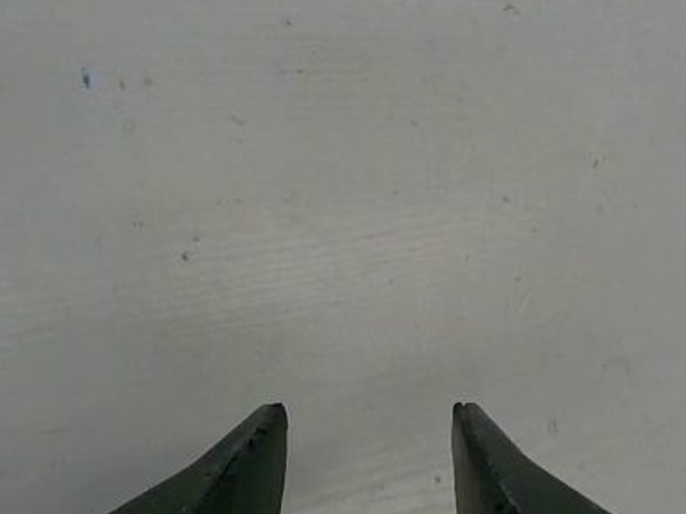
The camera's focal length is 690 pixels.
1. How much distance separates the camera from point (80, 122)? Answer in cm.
22.5cm
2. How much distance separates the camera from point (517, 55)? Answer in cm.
26.9cm
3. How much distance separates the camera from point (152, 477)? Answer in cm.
21.3cm
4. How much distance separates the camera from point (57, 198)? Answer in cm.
22.0cm
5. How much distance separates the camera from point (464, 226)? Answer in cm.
25.2cm
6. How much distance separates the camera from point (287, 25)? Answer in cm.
24.7cm
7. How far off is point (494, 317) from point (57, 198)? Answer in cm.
15.1cm
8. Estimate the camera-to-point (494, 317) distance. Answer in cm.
25.0cm
